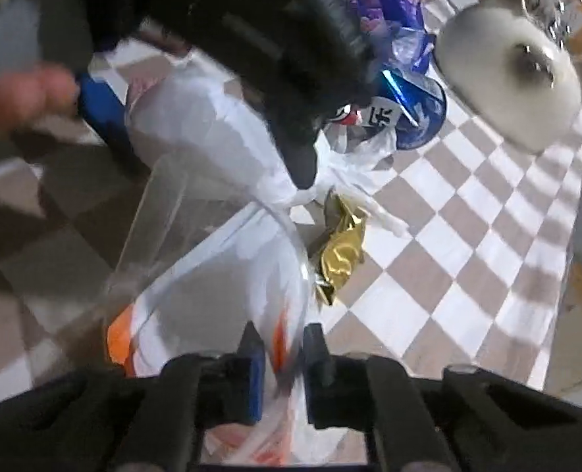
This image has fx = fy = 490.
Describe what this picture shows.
A dark gripper is close to a clear plastic container with white material in it, with a blue can, a gold wrapper and other litter on a checkered surface.
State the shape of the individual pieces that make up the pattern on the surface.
The pieces are square.
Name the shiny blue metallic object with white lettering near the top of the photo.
A drink can
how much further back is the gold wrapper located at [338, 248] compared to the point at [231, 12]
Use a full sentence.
Behind the point at [231, 12], at a greater camera distance, sits the gold wrapper located at [338, 248], by 12.3 cm.
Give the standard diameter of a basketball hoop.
18 inches (about 46 cm)
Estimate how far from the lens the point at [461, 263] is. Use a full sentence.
The point at [461, 263] lies at roughly 31.8 cm from the camera.
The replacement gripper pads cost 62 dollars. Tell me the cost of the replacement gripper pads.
62 dollars
